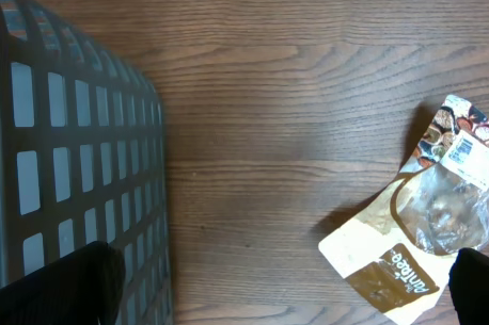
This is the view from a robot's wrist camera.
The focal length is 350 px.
### Measure the sideways offset of the white label at <470, 160> from the jaws. In metres, please.
right by 0.173 m

### Along the gripper's pointing direction, would the white label at <470, 160> lie beyond a 0.35 m advance? Yes or no?
no

